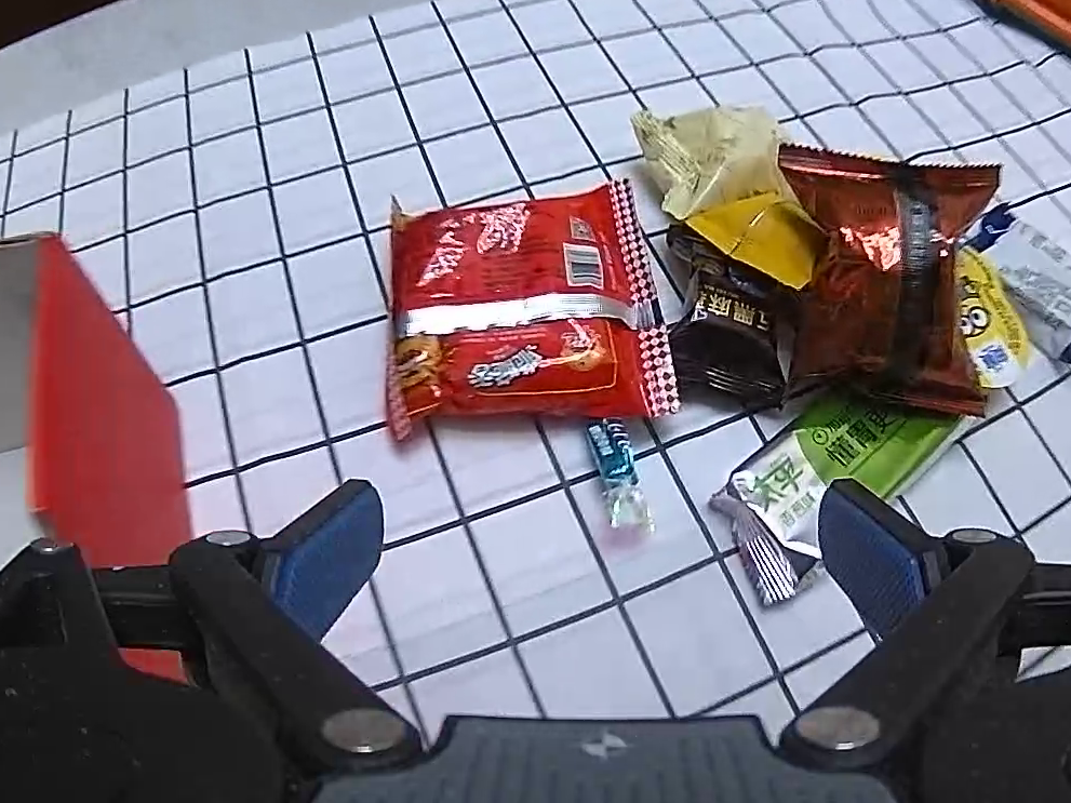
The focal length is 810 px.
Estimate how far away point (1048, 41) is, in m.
0.482
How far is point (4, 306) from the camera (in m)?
0.212
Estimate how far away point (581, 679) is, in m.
0.242
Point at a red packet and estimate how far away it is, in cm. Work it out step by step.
Pixel: (523, 307)
Opposite edges: (394, 331), (655, 296)
Size in pixels = √((655 - 394)² + (331 - 296)²) = 263 px
Real size ≈ 9.7 cm
Depth = focal length · real size / size in pixels = 810 · 9.7 / 263 = 29.9 cm
